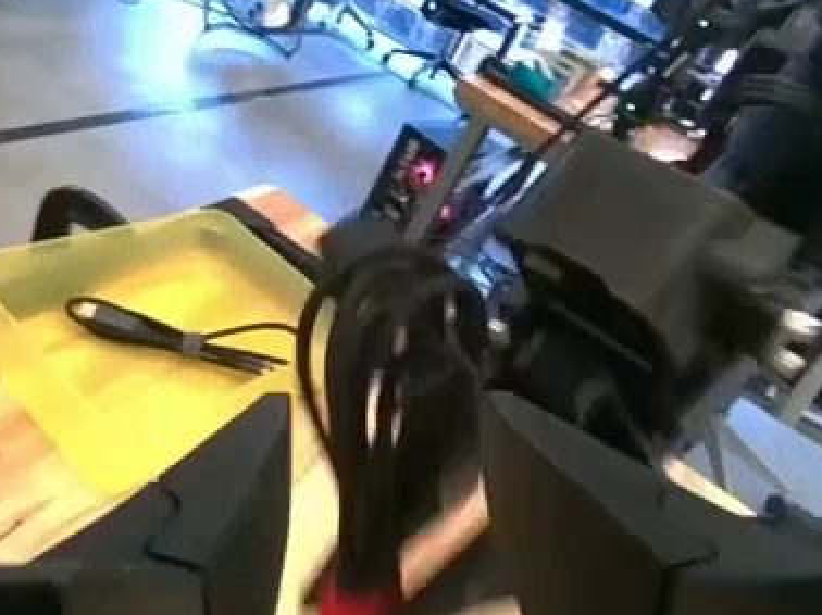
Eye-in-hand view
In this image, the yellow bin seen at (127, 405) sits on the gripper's left.
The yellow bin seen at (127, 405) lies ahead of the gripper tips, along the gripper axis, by 36.5 centimeters.
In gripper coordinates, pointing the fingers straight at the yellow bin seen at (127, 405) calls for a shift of 15.8 centimeters left and 18.9 centimeters down.
